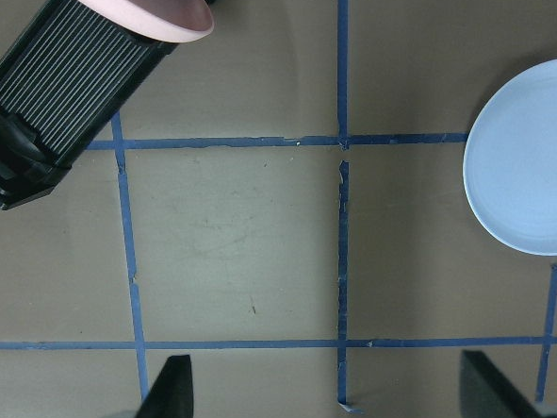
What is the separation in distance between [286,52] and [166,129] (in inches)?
5.89

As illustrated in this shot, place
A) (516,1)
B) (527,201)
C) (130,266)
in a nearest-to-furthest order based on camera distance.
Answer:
(516,1) < (527,201) < (130,266)

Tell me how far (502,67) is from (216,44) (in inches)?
11.55

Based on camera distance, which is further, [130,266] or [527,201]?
[130,266]

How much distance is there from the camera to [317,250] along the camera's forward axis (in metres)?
0.494

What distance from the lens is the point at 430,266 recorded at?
1.619 ft

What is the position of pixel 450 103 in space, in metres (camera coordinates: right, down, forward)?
(0.180, -0.110, 0.451)

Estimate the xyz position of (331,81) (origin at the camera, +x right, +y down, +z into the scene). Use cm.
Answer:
(5.5, -13.2, 45.0)

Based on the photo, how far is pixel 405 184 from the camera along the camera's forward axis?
0.473 meters

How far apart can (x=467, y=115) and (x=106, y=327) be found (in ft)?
1.557

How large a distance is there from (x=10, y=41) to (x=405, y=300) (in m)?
0.508

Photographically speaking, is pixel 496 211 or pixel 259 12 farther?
pixel 496 211

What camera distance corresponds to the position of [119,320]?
52.3 centimetres

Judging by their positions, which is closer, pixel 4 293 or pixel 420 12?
pixel 420 12

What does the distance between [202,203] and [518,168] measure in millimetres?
343

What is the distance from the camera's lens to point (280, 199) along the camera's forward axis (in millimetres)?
482

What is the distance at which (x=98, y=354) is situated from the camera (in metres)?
0.534

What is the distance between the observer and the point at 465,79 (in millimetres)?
445

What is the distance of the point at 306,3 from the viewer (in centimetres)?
43.4

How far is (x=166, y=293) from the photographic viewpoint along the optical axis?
0.513 meters

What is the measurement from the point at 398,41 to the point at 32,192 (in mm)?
403

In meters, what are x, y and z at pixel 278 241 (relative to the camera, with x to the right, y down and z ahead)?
(0.000, 0.036, 0.493)

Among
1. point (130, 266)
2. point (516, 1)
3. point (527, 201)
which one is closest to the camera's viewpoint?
point (516, 1)
